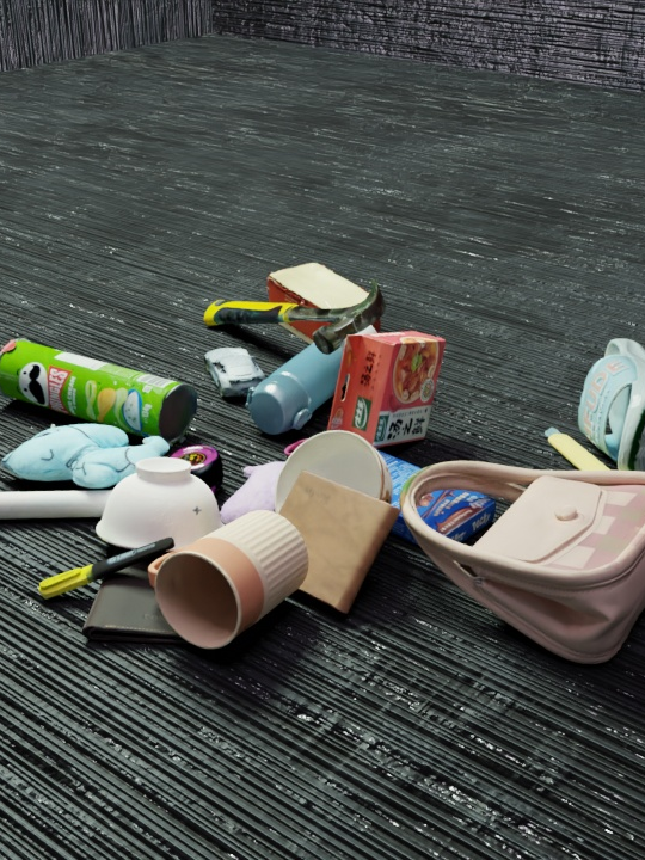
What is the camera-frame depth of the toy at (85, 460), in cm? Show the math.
Opposite edges: (2, 465), (169, 445)
Real size across the view: about 17.0 cm
Size in the image = sqrt((169 - 2)^2 + (465 - 445)^2) = 168 px
Focal length: about 1100 px
Depth = focal length * real size / size in the image = 1100 * 17.0 / 168 = 111.3 cm
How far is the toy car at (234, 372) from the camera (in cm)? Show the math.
Opposite edges: (218, 347), (244, 397)
Real size across the view: about 6.7 cm
Size in the image = sqrt((244 - 218)^2 + (397 - 347)^2) = 56 px
Depth = focal length * real size / size in the image = 1100 * 6.7 / 56 = 131.6 cm
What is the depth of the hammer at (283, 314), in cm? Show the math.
Opposite edges: (206, 325), (385, 306)
Real size across the view: about 22.1 cm
Size in the image = sqrt((385 - 206)^2 + (325 - 306)^2) = 180 px
Depth = focal length * real size / size in the image = 1100 * 22.1 / 180 = 135.1 cm
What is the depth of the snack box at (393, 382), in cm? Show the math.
Opposite edges: (403, 331), (378, 447)
Real size across the view: about 12.3 cm
Size in the image = sqrt((403 - 378)^2 + (447 - 331)^2) = 119 px
Depth = focal length * real size / size in the image = 1100 * 12.3 / 119 = 113.7 cm
